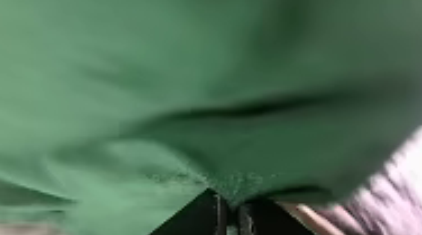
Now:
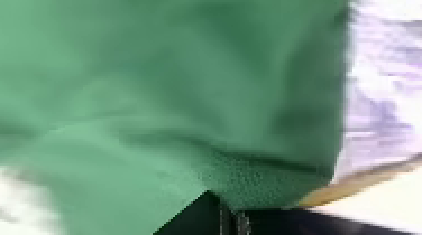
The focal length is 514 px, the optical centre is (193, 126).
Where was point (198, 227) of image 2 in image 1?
on the gripper
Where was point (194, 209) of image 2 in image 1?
on the gripper
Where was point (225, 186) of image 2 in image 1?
moved
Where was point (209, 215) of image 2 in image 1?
on the gripper
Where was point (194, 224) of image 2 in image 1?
on the gripper
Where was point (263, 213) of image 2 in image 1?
on the gripper
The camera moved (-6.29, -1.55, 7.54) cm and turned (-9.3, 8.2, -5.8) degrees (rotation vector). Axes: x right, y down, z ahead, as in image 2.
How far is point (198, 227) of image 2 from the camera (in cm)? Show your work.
Same point in image 1: it moves with the camera, so can't triangulate
Depth ≈ 13.2 cm
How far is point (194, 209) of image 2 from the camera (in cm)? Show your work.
Same point in image 1: it moves with the camera, so can't triangulate
Depth ≈ 14.6 cm
